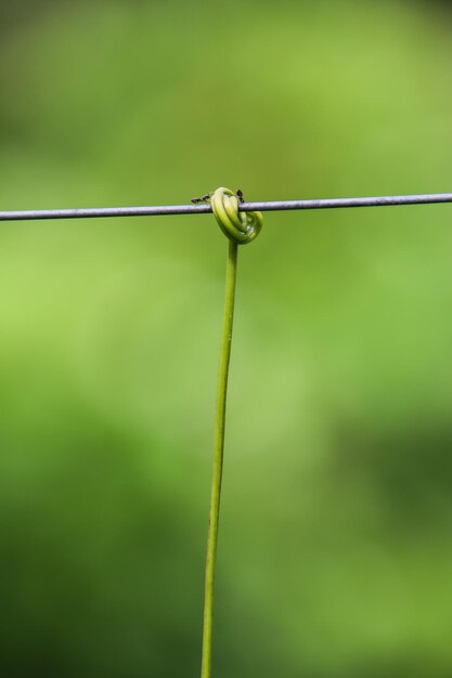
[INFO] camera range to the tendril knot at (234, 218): 29.5 centimeters.
